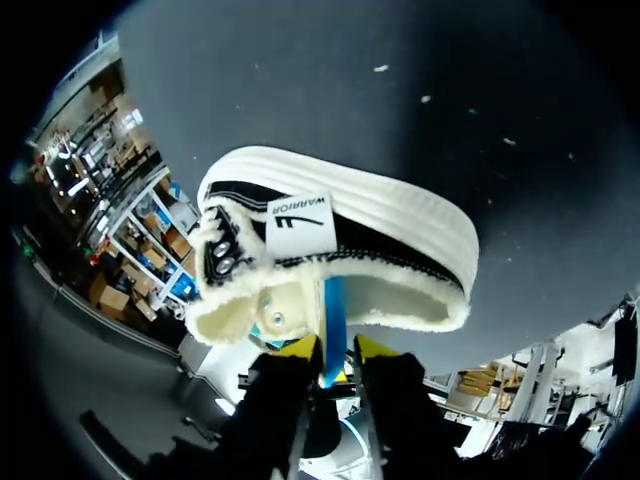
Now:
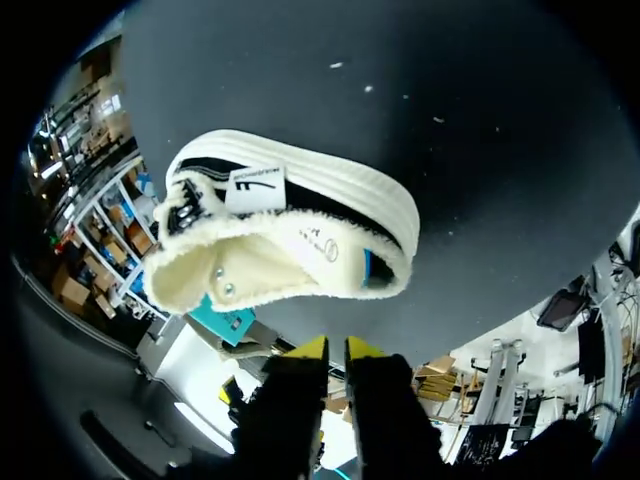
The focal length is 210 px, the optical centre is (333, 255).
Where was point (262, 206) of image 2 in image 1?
[310, 249]
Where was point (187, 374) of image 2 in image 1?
[229, 371]
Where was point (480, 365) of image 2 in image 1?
[521, 359]
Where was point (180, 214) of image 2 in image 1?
[217, 253]
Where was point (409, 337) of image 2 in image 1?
[457, 347]
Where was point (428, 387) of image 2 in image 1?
[468, 381]
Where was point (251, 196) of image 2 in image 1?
[295, 236]
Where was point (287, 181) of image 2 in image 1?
[335, 214]
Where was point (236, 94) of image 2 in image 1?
[260, 108]
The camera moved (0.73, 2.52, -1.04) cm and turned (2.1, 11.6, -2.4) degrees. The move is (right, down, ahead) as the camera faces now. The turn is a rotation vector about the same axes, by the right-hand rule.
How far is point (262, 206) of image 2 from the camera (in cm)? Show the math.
Same point in image 1: (310, 249)
Lens distortion: small
Without the rotation = (310, 249) rotated by (-2.1, -11.6, 2.4) degrees = (266, 255)
Disparity in y = 255 − 206 = 49 px
Pixels from centre = 255 − 255 = 0 px
Depth = (focal length × move down − pixels from centre × move ahead) ÷ disparity = (210 × 2.52 − 0 × (-1.04)) ÷ 49 = (529.2 − 0) ÷ 49 = 529.2 ÷ 49 = 10.8 cm
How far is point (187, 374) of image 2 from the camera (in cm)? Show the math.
Same point in image 1: (229, 371)
Lens distortion: too large to triangulate
Estimated depth ≈ 262.5 cm
